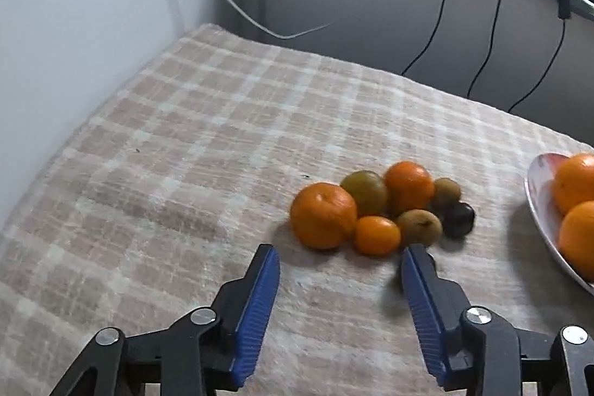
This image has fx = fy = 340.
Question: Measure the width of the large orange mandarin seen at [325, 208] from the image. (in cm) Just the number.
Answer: 3.8

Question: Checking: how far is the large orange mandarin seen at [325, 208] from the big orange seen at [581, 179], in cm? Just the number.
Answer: 21.8

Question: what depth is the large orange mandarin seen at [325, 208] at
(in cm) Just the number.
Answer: 18.3

